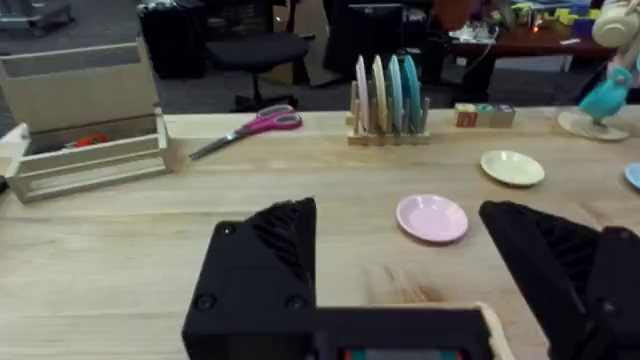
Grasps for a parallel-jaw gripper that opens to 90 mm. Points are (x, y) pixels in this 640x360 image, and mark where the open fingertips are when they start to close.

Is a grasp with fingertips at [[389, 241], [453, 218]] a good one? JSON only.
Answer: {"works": false, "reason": "finger_hits_object"}

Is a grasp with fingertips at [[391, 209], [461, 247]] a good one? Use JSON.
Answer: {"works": true}

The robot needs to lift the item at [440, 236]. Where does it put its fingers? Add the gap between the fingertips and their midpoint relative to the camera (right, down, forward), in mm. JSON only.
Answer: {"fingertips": [[391, 212], [470, 233]], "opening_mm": 90, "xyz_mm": [131, 45, 423]}

